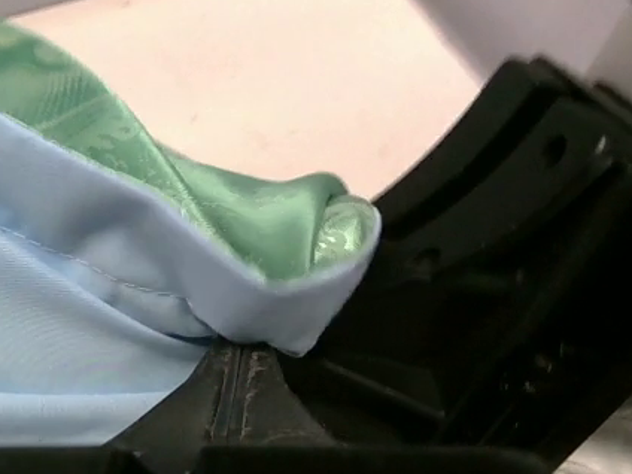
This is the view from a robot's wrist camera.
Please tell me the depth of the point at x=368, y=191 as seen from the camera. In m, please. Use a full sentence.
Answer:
The distance from the camera to the point at x=368, y=191 is 0.588 m.
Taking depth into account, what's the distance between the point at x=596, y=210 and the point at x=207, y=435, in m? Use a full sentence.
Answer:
The Euclidean distance from the point at x=596, y=210 to the point at x=207, y=435 measures 0.086 m.
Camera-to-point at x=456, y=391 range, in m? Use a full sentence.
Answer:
Relative to the camera, the point at x=456, y=391 sits at a depth of 0.144 m.
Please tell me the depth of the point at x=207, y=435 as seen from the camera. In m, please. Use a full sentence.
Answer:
The point at x=207, y=435 has a depth from the camera of 0.082 m.
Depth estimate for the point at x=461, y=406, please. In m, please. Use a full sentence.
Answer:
The point at x=461, y=406 lies at roughly 0.142 m from the camera.
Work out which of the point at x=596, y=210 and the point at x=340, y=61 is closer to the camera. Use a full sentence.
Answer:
Of the point at x=596, y=210 and the point at x=340, y=61, the one in front from the camera's view is the point at x=596, y=210.
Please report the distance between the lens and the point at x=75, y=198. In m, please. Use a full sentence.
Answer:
By my estimate, the point at x=75, y=198 is 0.139 m from the camera.
